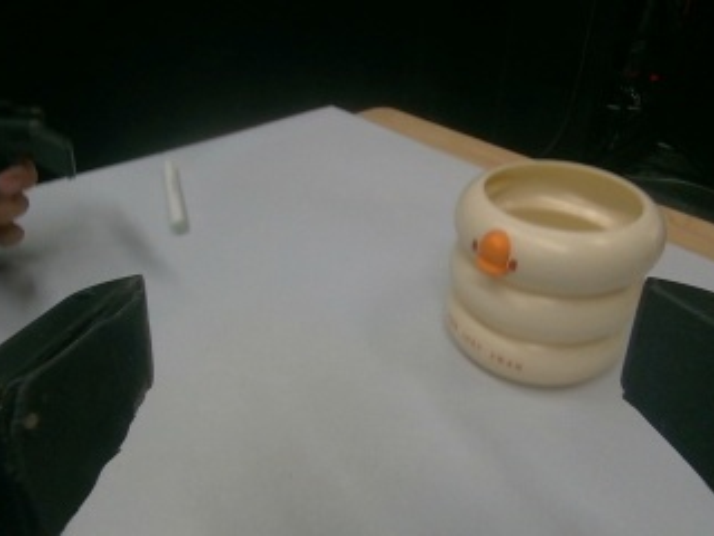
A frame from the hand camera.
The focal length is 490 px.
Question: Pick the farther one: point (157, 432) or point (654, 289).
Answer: point (157, 432)

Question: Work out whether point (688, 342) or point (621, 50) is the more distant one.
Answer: point (621, 50)

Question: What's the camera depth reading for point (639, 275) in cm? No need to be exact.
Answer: 23

